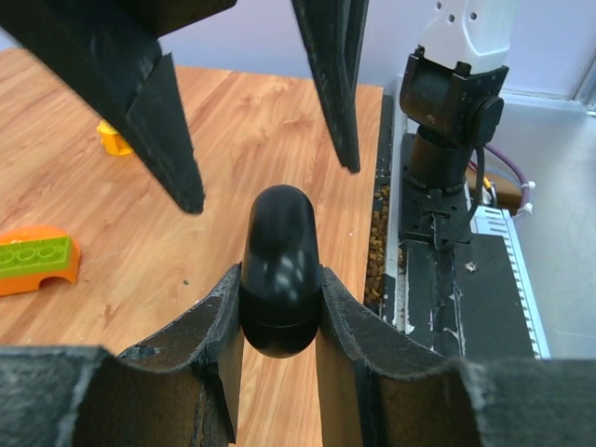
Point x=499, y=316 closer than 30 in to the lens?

yes

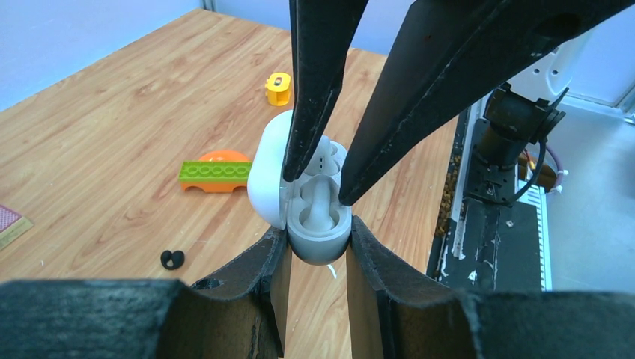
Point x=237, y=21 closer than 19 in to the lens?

no

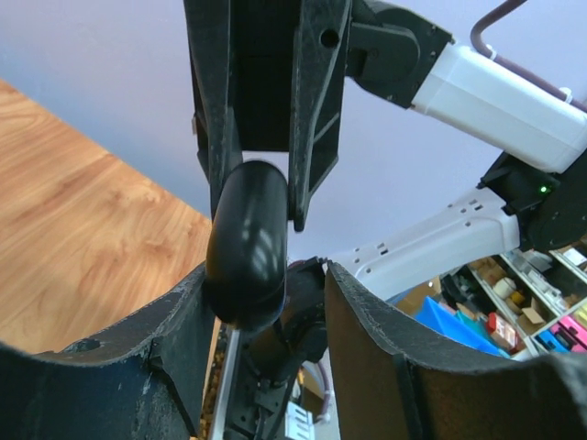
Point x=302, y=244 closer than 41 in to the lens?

yes

